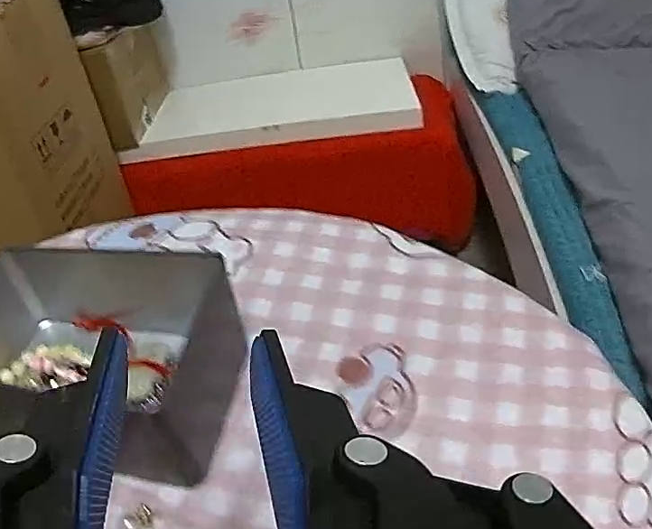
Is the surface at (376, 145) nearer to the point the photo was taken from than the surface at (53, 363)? Nope
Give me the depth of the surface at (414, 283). Approximately 0.33 meters
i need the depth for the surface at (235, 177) Approximately 1.19 meters
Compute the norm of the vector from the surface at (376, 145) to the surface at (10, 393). Approximately 1.01 meters
